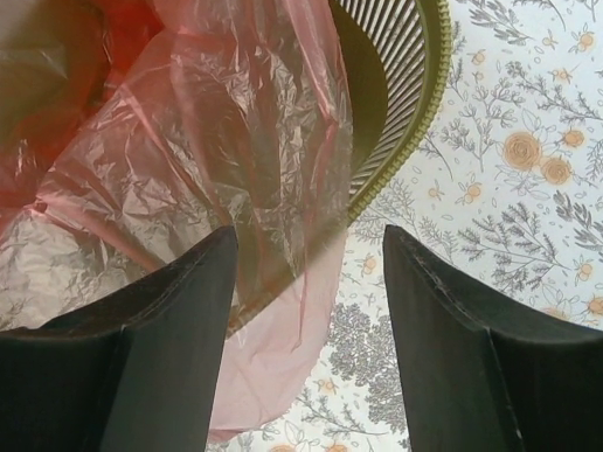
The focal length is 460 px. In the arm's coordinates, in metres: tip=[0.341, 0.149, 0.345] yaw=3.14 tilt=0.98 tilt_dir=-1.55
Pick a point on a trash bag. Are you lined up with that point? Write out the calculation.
Trash bag: pixel (143, 81)
Going straight down, the gripper lands at: (311, 235)
Offset right in the picture ≈ -0.070 m
Offset up in the picture ≈ 0.062 m
Picture right, in the arm's axes = (cos(yaw), sin(yaw)) = (cos(3.14), sin(3.14)) = (-1.000, 0.002)
Picture up, in the arm's axes = (-sin(yaw), cos(yaw)) = (-0.002, -1.000)
Move = offset right * picture right + offset up * picture up = -0.070 * (-1.000, 0.002) + 0.062 * (-0.002, -1.000) = (0.070, -0.062) m
New position = tip + move = (0.341, 0.149) + (0.070, -0.062) = (0.411, 0.087) m
Length of the move = sqrt(0.070^2 + (-0.062)^2) = 0.094 m
Lined up (within 0.02 m)? 0.094 >= 0.02, so no
